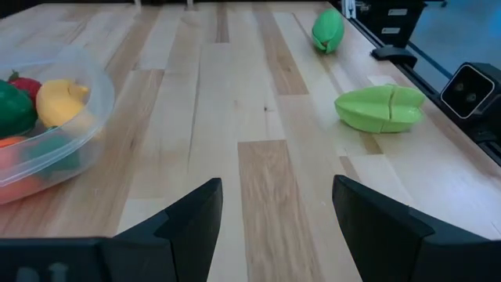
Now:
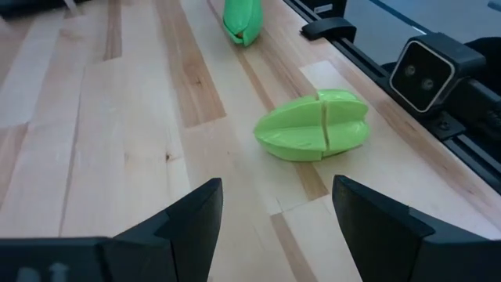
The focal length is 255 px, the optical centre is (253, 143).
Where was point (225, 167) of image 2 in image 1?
[308, 123]
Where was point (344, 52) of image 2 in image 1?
[405, 73]
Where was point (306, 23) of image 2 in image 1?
[375, 47]
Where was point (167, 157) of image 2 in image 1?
[265, 108]
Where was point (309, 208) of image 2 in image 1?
[368, 158]
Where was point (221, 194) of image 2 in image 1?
on the gripper
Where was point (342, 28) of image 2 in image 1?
[405, 56]
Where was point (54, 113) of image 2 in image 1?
[182, 68]
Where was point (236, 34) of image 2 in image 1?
[322, 43]
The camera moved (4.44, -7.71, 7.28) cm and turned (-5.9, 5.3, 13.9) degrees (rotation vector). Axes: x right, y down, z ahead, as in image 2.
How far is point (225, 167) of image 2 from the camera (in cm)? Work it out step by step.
Match in image 1: (308, 123)
Lens distortion: small
Corrected for the turn = (308, 123) rotated by (5.9, -5.3, -13.9) degrees = (275, 87)
Disparity in y = 87 − 167 = -80 px
Pixels from centre = 87 − 143 = -56 px
Depth = (focal length × move down − pixels from centre × move ahead) ÷ disparity = (255 × (-7.71) − (-56) × 7.28) ÷ (-80) = (-1966.05 − (-407.68)) ÷ (-80) = -1558.37 ÷ (-80) = 19.5 cm
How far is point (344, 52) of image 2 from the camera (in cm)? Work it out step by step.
Match in image 1: (405, 73)
Lens distortion: small
Corrected for the turn = (405, 73) rotated by (5.9, -5.3, -13.9) degrees = (356, 16)
Disparity in y = 16 − 52 = -36 px
Pixels from centre = 16 − 143 = -127 px
Depth = (focal length × move down − pixels from centre × move ahead) ÷ disparity = (255 × (-7.71) − (-127) × 7.28) ÷ (-36) = (-1966.05 − (-924.56)) ÷ (-36) = -1041.49 ÷ (-36) = 28.9 cm
